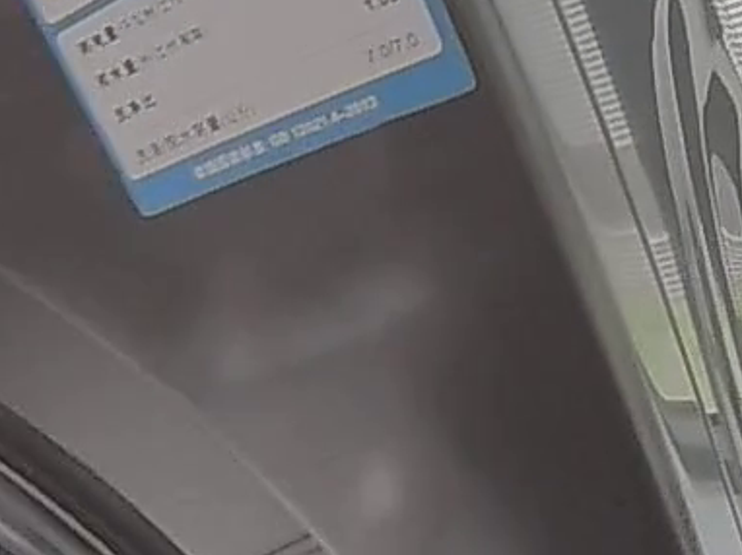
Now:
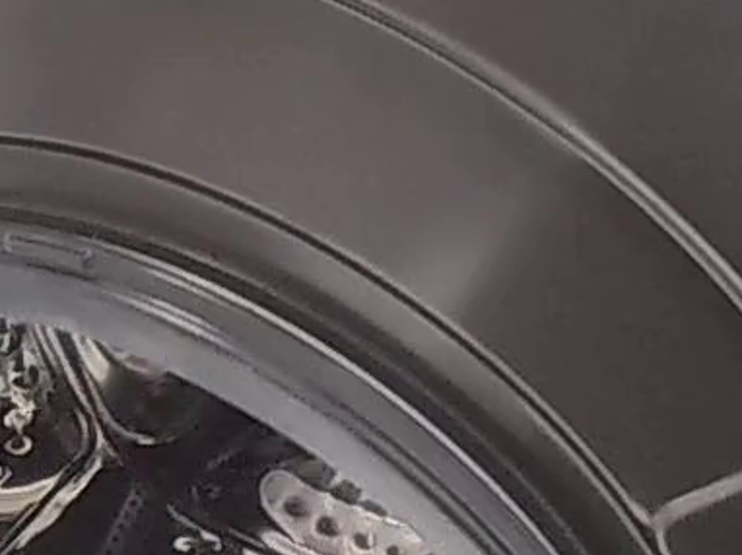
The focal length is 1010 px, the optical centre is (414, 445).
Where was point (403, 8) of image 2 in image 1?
out of view
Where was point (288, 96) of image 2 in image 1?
out of view
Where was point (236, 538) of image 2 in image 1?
out of view
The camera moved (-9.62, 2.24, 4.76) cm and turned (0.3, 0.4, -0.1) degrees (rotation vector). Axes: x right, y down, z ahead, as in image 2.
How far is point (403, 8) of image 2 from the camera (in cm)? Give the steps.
Match in image 1: out of view, so can't triangulate
Depth ~ 14.8 cm
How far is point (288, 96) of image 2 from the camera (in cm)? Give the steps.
Match in image 1: out of view, so can't triangulate
Depth ~ 16.7 cm
